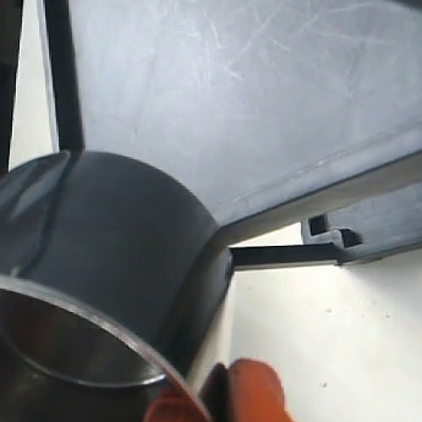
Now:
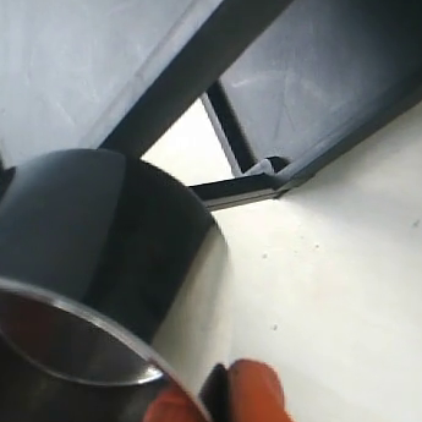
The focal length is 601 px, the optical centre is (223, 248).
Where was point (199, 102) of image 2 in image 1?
[286, 156]
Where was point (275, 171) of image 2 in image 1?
[345, 245]
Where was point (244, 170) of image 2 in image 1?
[313, 234]
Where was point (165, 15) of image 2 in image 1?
[286, 124]
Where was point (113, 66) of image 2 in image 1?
[221, 150]
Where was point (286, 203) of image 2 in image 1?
[350, 278]
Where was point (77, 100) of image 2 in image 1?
[177, 167]
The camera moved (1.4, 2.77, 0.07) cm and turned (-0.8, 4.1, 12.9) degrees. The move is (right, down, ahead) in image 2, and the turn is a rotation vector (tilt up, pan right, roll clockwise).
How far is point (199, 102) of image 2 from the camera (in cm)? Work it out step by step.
In image 1: (286, 156)
Lens distortion: small
With the camera's turn undone = (286, 156) rotated by (0.8, -4.1, -12.9) degrees = (220, 141)
Parallax in y = 141 - 102 = 39 px
Pixels from centre = 141 - 248 = -107 px
Depth = (focal length · move down - pixels from centre · move ahead) / parallax = (601 · 2.77 - (-107) · 0.07) / 39 = (1664.77 - (-7.49)) / 39 = 1672.26 / 39 = 42.9 cm
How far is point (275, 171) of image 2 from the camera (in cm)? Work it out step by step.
In image 1: (345, 245)
Lens distortion: small
With the camera's turn undone = (345, 245) rotated by (0.8, -4.1, -12.9) degrees = (297, 215)
Parallax in y = 215 - 171 = 44 px
Pixels from centre = 215 - 248 = -33 px
Depth = (focal length · move down - pixels from centre · move ahead) / parallax = (601 · 2.77 - (-33) · 0.07) / 44 = (1664.77 - (-2.31)) / 44 = 1667.08 / 44 = 37.9 cm
